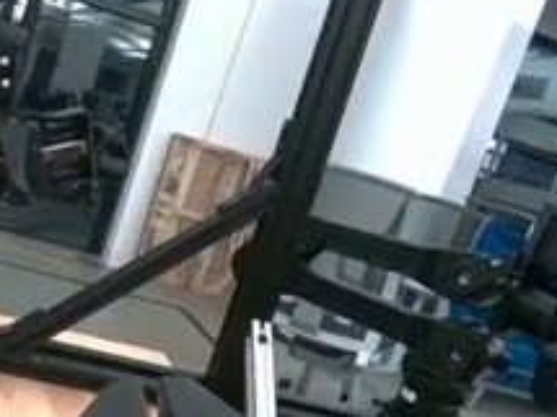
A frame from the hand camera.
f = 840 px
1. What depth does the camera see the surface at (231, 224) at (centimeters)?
I'd say 81.3 centimeters.
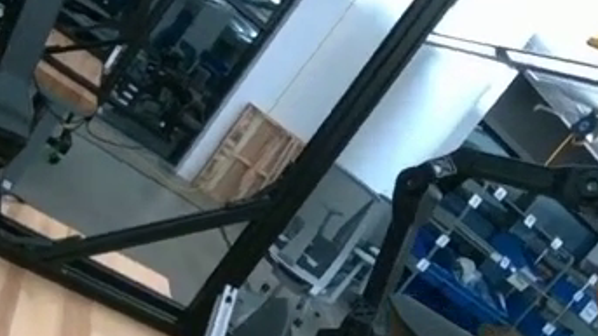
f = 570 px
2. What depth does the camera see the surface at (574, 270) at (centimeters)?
I'd say 513.0 centimeters.
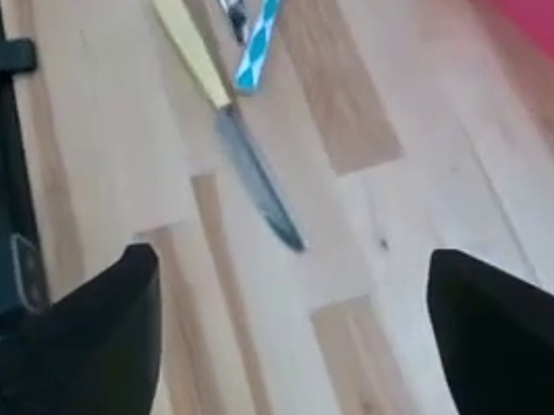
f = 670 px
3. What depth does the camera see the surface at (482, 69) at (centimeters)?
I'd say 45.6 centimeters.
